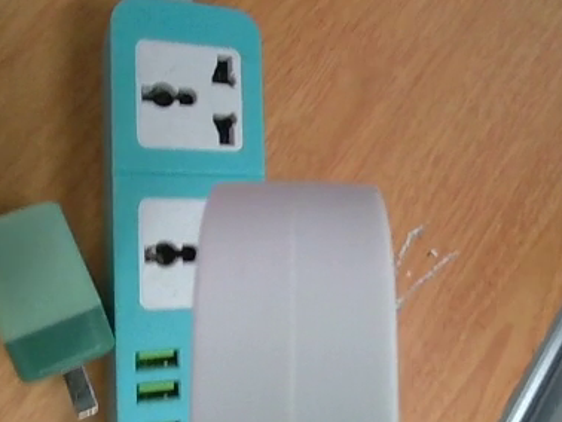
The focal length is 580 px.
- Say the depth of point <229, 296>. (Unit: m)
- I'd estimate 0.060 m.
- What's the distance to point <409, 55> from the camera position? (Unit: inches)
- Around 10.1 in.
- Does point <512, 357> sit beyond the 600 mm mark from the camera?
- no
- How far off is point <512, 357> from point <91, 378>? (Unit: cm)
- Around 18.2 cm.
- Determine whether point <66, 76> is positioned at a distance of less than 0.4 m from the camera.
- yes
